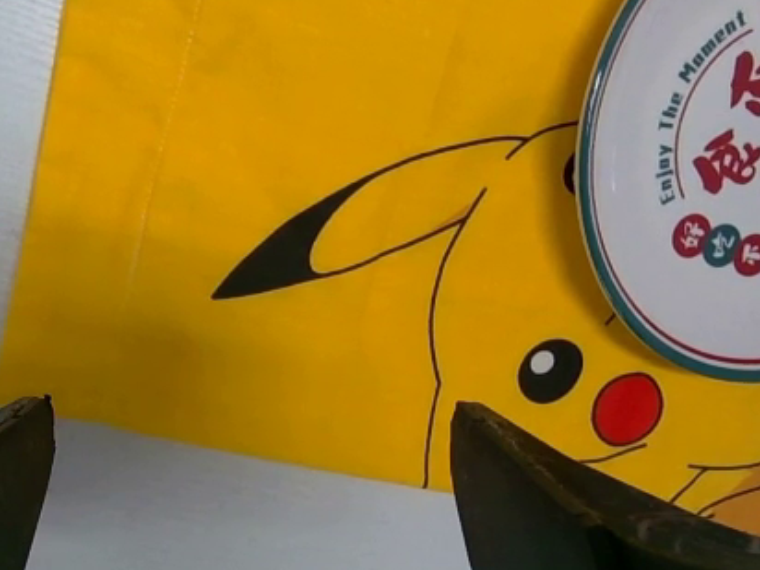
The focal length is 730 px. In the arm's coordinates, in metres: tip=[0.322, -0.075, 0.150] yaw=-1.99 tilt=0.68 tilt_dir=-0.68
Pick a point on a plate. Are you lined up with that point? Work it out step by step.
Plate: pixel (727, 131)
Spot straight below the gripper: (190, 301)
Error right in the image ≈ 0.221 m
Error up in the image ≈ 0.064 m
Image right, in the arm's axes = (cos(yaw), sin(yaw)) = (cos(-1.99), sin(-1.99)) = (-0.407, -0.913)
Image up, in the arm's axes = (-sin(yaw), cos(yaw)) = (0.913, -0.407)
Move = error right × image right + error up × image up = 0.221 × (-0.407, -0.913) + 0.064 × (0.913, -0.407) = (-0.032, -0.228) m
Goal = tip + move = (0.322, -0.075) + (-0.032, -0.228) = (0.290, -0.303) m
Length of the move = √((-0.032)² + (-0.228)²) = 0.230 m
Lined up (within 0.02 m)? 0.230 ≥ 0.02, so no
